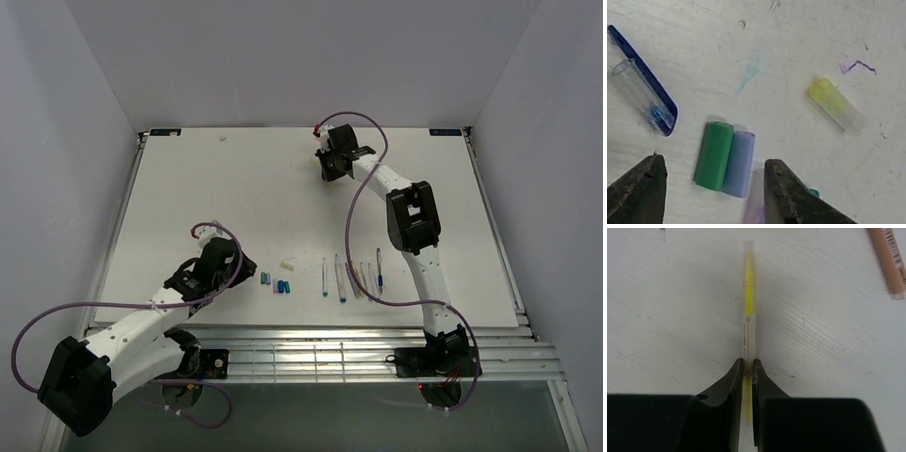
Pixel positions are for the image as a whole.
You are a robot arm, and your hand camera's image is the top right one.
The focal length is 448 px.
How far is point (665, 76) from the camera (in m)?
0.19
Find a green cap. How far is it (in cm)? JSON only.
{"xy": [713, 155], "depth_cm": 20.5}
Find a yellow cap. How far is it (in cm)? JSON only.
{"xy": [835, 100], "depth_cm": 23.4}
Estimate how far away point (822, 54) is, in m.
0.23
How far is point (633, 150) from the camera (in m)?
0.19
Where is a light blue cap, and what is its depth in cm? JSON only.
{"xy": [738, 165], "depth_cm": 21.1}
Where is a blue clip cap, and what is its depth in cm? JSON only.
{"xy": [641, 80], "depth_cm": 18.5}
